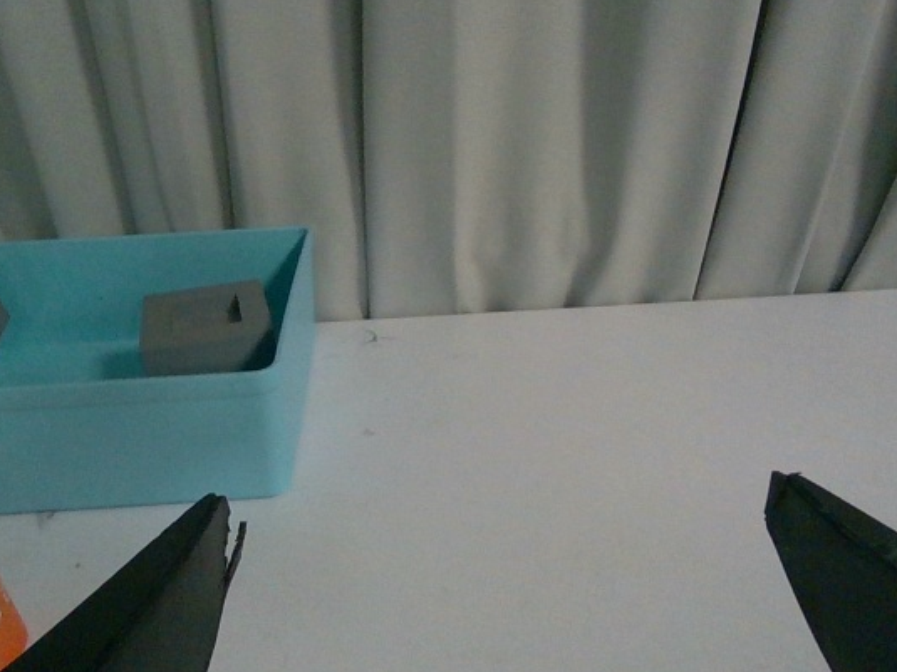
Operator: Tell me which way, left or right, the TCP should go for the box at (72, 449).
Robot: left
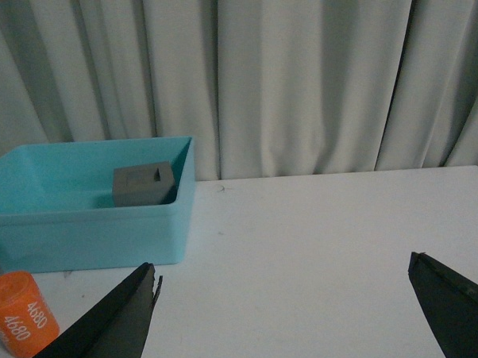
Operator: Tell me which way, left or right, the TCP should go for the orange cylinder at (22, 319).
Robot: left
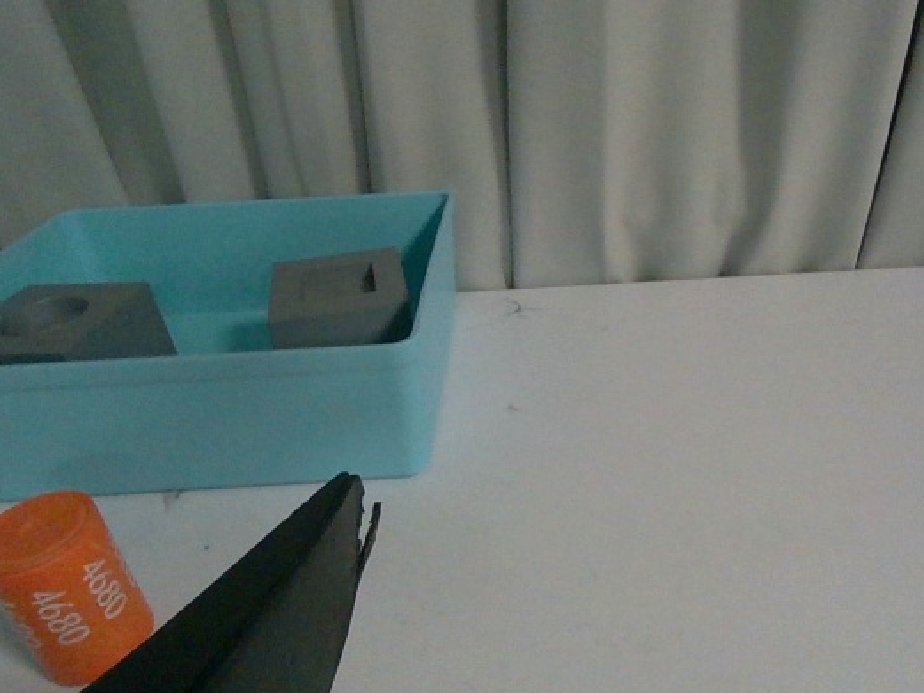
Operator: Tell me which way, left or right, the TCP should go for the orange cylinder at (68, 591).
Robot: left
